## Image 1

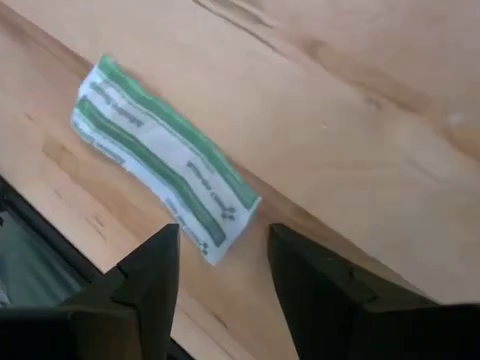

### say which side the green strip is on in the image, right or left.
left

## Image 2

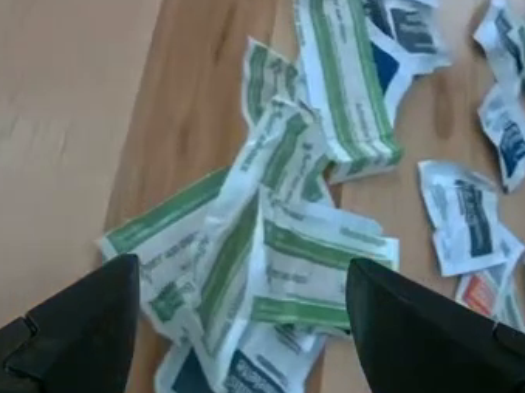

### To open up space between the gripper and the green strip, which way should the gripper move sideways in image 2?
right

